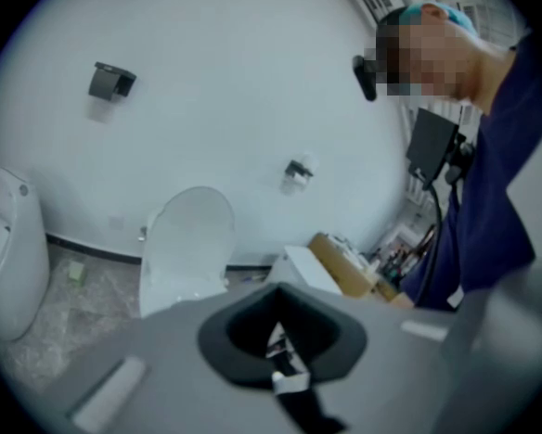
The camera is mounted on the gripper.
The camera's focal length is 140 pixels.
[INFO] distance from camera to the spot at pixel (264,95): 579 millimetres
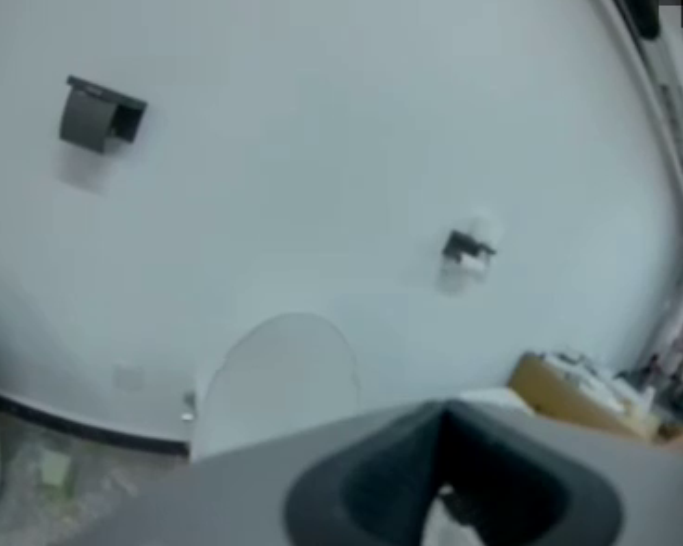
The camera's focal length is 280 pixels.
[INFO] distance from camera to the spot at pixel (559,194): 977 millimetres
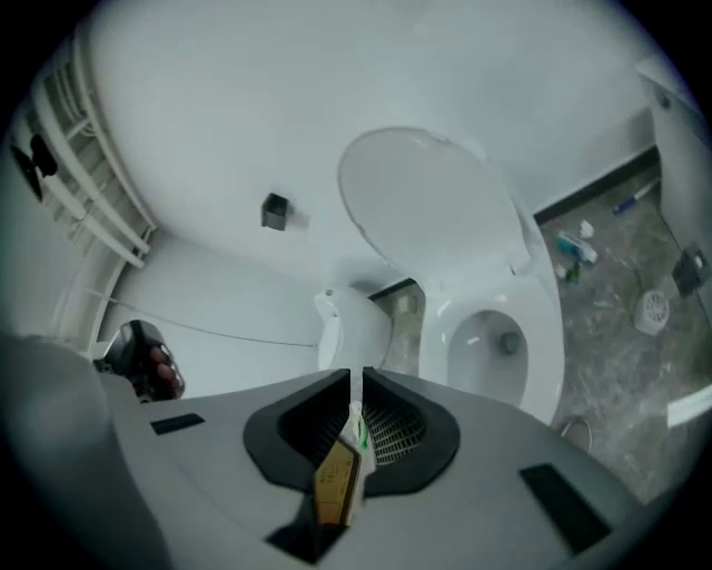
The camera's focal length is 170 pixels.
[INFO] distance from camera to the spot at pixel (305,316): 1714 millimetres
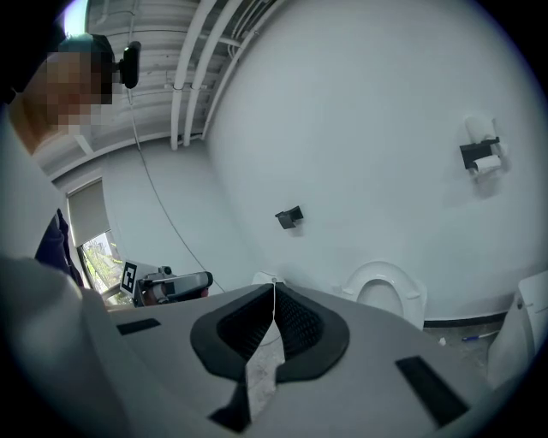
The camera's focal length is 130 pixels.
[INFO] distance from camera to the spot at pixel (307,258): 1035 millimetres
